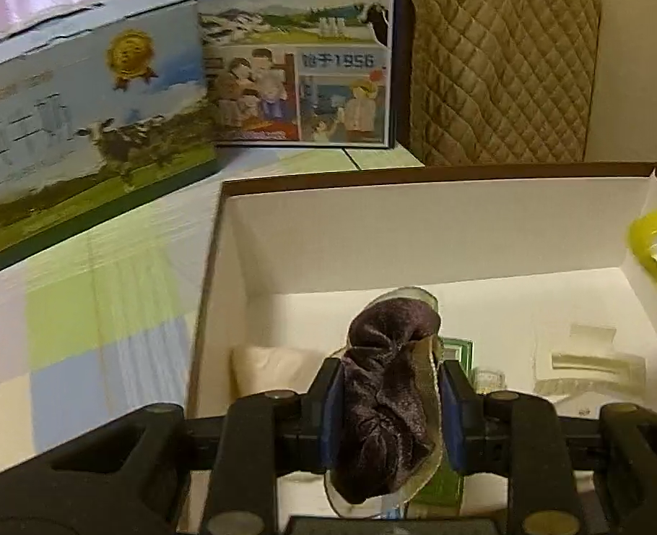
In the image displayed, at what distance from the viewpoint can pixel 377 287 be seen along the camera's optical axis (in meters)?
0.449

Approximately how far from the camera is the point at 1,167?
429 mm

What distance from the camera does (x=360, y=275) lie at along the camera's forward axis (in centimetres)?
43.9

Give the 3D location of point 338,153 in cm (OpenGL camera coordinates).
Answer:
(1.1, 12.8, -60.2)

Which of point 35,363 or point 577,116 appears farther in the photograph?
point 577,116

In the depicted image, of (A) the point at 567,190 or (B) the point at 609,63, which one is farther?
(B) the point at 609,63

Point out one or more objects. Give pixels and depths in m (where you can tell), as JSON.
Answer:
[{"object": "quilted chair", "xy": [504, 56], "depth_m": 0.720}, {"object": "pale cloth", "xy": [273, 366], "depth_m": 0.332}, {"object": "checked tablecloth", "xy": [49, 330], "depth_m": 0.431}, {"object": "green carton", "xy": [457, 352]}, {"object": "clear wrapper", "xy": [385, 395]}]

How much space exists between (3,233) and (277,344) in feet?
0.993

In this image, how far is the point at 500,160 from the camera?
83.3cm

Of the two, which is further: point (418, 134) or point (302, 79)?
point (418, 134)

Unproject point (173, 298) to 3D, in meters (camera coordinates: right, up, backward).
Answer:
(-0.135, -0.027, -0.457)

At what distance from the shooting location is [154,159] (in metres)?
0.526

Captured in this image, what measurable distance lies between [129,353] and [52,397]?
0.249 ft

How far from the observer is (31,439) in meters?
0.354

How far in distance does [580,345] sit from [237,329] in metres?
0.249

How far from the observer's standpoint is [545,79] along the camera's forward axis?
0.781 meters

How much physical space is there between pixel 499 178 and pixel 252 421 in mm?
329

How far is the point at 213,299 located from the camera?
31.2cm
